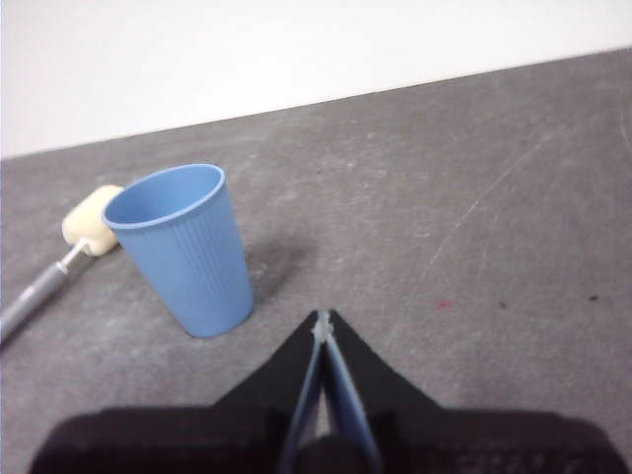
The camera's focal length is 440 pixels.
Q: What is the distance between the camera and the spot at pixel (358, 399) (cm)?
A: About 7.4 cm
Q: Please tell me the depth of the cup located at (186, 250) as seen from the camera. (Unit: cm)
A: About 27.6 cm
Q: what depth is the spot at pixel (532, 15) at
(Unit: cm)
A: About 64.0 cm
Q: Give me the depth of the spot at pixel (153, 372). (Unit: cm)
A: About 30.9 cm
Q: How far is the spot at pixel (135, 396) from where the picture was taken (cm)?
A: About 29.4 cm
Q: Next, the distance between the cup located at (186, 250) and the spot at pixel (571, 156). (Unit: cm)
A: About 35.3 cm
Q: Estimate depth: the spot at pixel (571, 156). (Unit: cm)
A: About 41.5 cm
